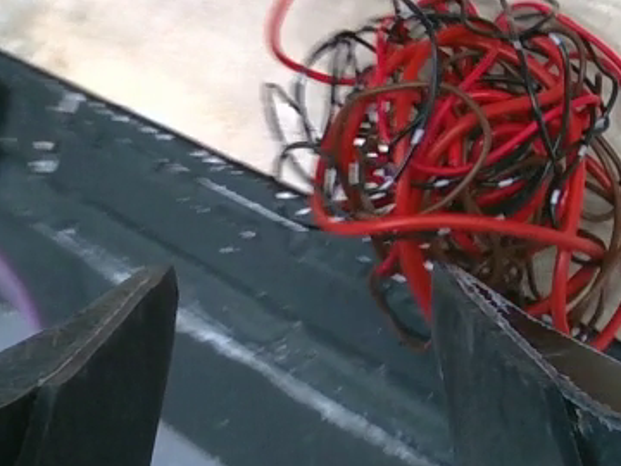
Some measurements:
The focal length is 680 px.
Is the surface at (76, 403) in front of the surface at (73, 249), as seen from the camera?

yes

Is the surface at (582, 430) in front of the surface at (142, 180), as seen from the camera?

yes

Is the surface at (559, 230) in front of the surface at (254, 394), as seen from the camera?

yes

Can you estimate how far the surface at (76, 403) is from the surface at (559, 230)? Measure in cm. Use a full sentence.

The 3D distance between the surface at (559, 230) and the surface at (76, 403) comes to 11.4cm.

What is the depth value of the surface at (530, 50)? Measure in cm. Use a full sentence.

The distance between the camera and the surface at (530, 50) comes out to 17.3cm.

